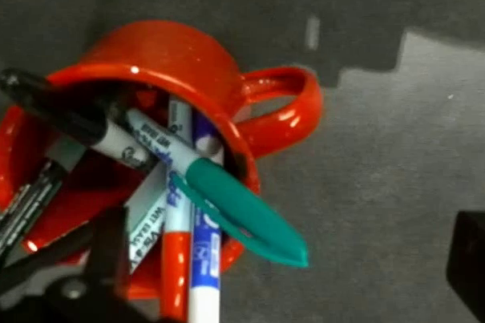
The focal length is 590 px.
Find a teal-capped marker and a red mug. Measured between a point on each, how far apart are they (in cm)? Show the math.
Teal-capped marker: pixel (224, 191), depth ≈ 17.0 cm
Red mug: pixel (180, 64), depth ≈ 18.7 cm
Difference in the image plane ≈ 4.2 cm
Depth difference = 18.7 - 17.0 = 1.7 cm
Straight-line distance = √(difference in the image plane² + depth difference²) = √(4.2² + 1.7²) = 4.5 cm
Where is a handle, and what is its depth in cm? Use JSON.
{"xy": [273, 131], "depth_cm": 19.0}
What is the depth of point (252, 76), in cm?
24.0
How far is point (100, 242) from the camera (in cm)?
13.5
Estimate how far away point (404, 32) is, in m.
0.24
